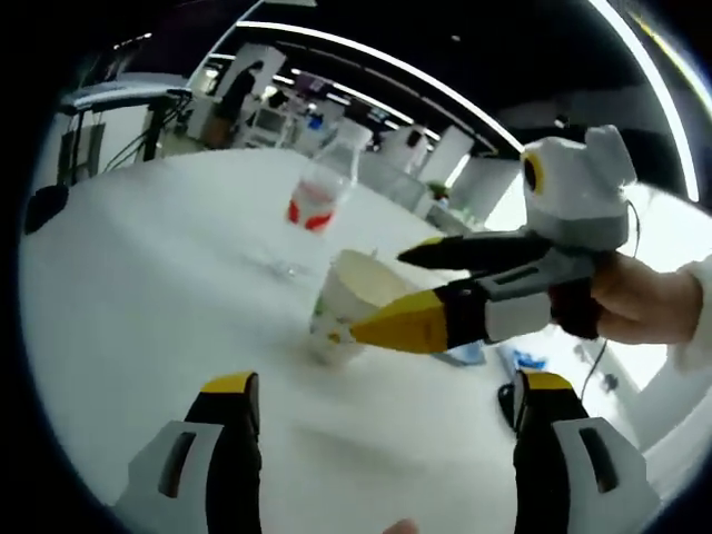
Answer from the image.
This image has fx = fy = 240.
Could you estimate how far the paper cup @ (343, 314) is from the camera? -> The depth is 15.9cm.
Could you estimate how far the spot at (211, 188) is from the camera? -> The depth is 30.6cm.
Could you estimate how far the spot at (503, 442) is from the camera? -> The depth is 19.9cm.
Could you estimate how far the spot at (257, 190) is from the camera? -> The depth is 39.4cm.
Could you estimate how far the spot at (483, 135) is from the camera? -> The depth is 419.9cm.
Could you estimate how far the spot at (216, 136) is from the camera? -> The depth is 229.9cm.
